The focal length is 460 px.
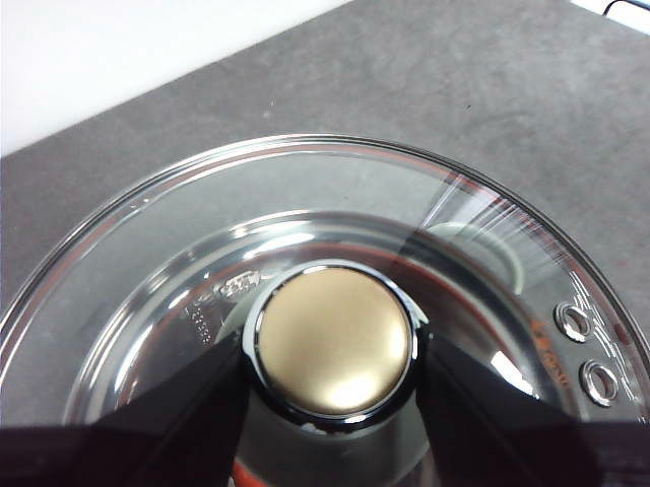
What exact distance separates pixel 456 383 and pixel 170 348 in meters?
0.117

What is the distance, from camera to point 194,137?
0.529 m

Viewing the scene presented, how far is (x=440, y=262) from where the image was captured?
0.189 metres

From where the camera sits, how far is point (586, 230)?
474 millimetres

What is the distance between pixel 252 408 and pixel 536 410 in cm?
6.8

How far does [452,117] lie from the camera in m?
0.577

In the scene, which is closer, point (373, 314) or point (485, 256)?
point (373, 314)

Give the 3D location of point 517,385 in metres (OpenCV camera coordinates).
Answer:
(0.066, 0.051, 0.166)

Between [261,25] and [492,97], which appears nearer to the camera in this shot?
[492,97]

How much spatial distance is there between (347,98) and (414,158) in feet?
1.333

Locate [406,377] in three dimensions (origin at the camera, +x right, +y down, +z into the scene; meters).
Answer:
(0.017, 0.031, 0.106)

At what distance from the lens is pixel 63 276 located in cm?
17.3

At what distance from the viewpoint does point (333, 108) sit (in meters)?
0.577

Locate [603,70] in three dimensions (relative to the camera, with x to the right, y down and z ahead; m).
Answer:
(0.380, -0.244, 0.649)

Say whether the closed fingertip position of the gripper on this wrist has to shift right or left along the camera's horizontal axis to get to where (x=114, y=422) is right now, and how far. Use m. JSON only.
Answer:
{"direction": "left", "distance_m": 0.037}

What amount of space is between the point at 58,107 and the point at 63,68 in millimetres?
45

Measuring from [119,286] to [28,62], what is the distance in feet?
1.338

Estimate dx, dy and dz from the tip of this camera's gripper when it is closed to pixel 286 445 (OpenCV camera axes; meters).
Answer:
(-0.011, 0.023, -0.018)

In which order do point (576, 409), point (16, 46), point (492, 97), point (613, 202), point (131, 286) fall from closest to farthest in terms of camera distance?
point (576, 409), point (131, 286), point (16, 46), point (613, 202), point (492, 97)

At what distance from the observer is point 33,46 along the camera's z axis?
453 mm

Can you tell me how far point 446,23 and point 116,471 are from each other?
77.3 cm

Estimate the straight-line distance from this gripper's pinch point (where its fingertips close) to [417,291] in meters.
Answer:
0.063

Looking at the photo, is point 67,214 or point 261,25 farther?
point 261,25

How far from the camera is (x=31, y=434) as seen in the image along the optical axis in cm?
5.7

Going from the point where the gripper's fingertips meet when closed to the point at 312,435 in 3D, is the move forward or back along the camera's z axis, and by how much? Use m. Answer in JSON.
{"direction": "back", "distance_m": 0.019}

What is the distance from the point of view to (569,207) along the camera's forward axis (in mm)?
491

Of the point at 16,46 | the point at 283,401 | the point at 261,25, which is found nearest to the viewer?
the point at 283,401
